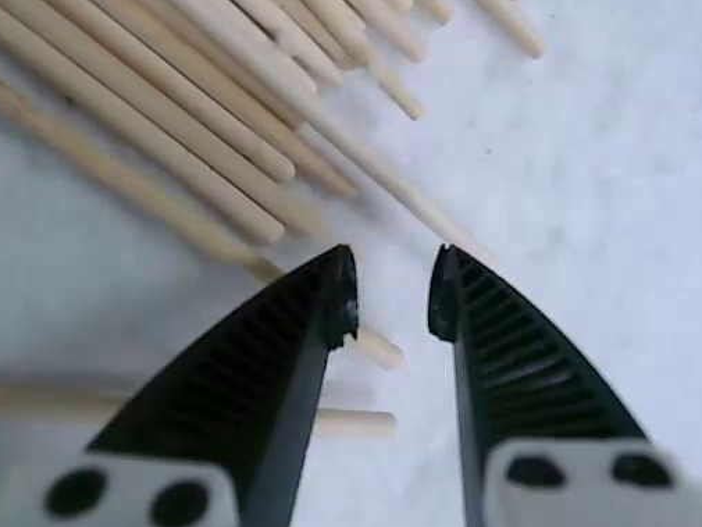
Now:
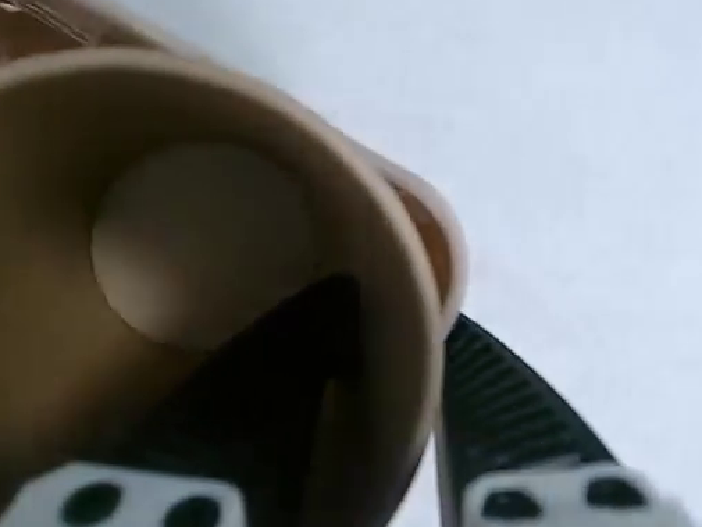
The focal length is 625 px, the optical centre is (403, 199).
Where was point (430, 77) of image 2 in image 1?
out of view
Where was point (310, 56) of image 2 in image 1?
out of view
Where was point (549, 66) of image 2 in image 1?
out of view
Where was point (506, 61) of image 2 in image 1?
out of view
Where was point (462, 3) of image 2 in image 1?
out of view
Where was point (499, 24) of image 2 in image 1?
out of view
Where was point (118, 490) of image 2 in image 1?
on the gripper
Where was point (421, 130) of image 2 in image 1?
out of view
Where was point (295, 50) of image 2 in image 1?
out of view
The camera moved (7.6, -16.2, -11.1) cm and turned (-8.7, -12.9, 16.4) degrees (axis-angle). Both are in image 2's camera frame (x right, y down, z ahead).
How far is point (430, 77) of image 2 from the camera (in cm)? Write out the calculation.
Same point in image 1: out of view, so can't triangulate
Depth ≈ 24.3 cm
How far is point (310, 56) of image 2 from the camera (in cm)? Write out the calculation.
Same point in image 1: out of view, so can't triangulate
Depth ≈ 23.8 cm
